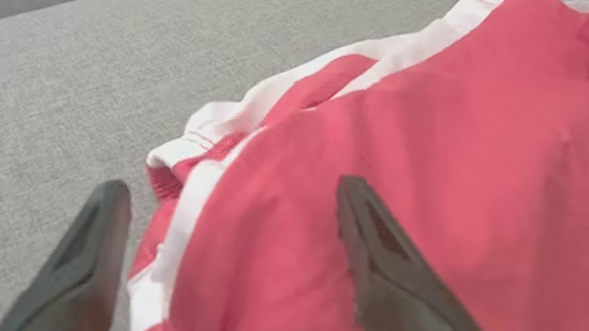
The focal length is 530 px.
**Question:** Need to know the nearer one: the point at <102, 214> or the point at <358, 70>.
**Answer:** the point at <102, 214>

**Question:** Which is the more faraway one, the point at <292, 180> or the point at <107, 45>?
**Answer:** the point at <107, 45>

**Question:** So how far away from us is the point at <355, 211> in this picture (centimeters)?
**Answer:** 9.6 cm

